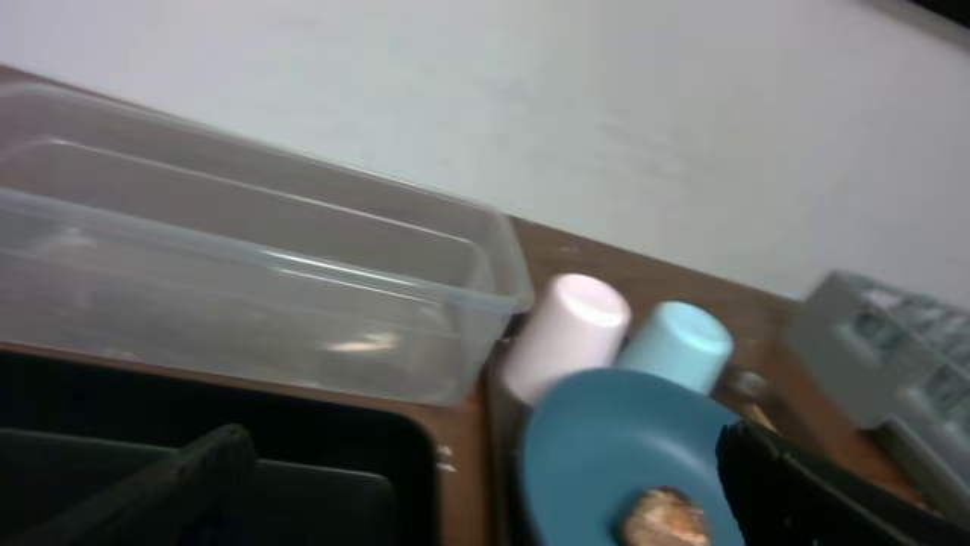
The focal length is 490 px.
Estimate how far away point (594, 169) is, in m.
0.607
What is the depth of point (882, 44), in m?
0.550
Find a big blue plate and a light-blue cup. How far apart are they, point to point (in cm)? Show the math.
Big blue plate: pixel (622, 431), depth ≈ 34.3 cm
Light-blue cup: pixel (678, 349), depth ≈ 34.6 cm
Offset across the image ≈ 7.0 cm
Depth offset = 34.6 − 34.3 = 0.3 cm
Straight-line distance = √(offset across the image² + depth offset²) = √(7.0² + 0.3²) = 7.0 cm
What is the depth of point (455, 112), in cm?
56.5
